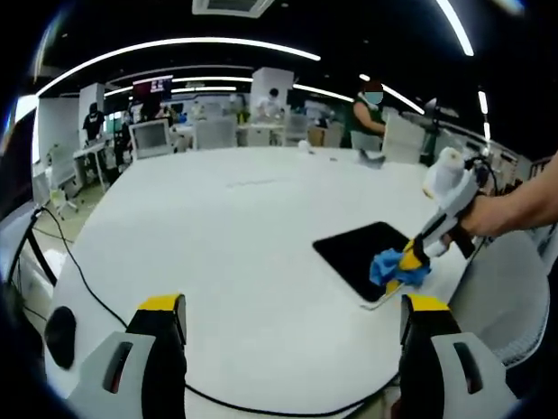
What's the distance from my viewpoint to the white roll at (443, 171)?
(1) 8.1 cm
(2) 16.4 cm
2
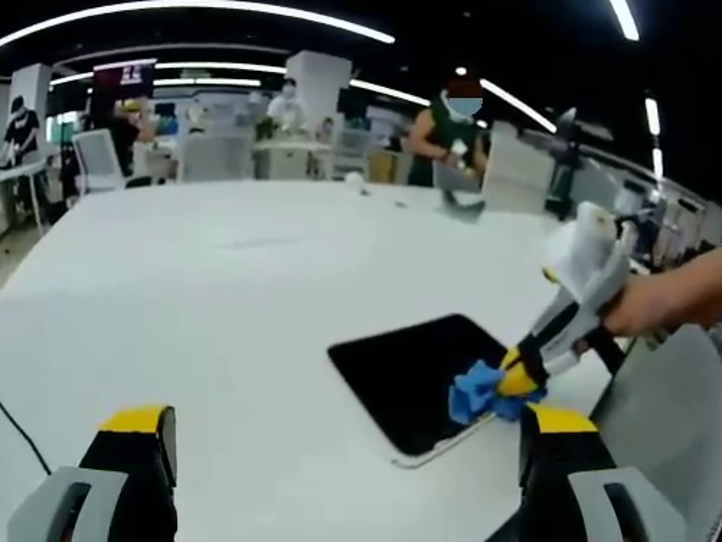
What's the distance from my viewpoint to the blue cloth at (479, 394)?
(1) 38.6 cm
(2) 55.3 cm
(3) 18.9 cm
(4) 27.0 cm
4
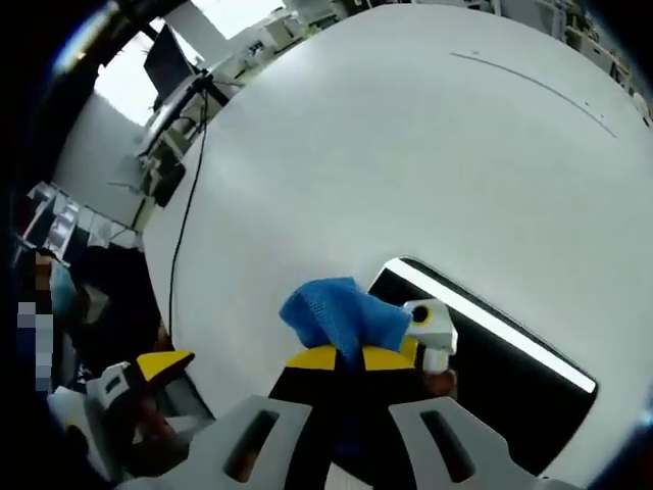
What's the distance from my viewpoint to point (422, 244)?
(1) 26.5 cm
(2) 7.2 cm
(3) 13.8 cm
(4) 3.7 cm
3
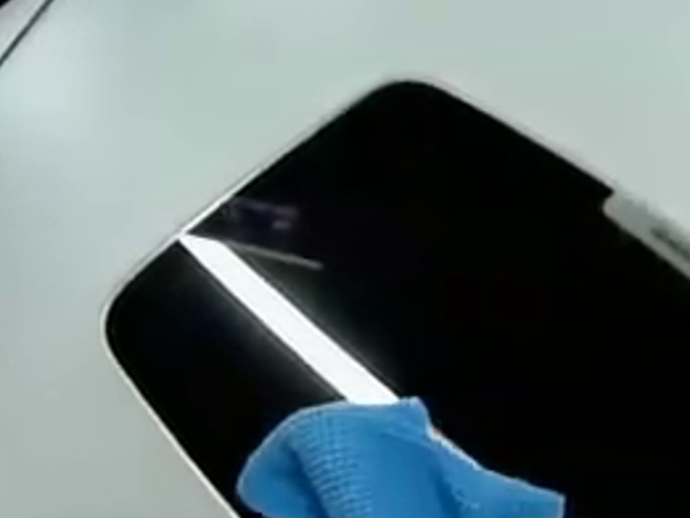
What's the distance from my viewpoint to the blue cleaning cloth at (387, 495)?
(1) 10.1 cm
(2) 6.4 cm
1
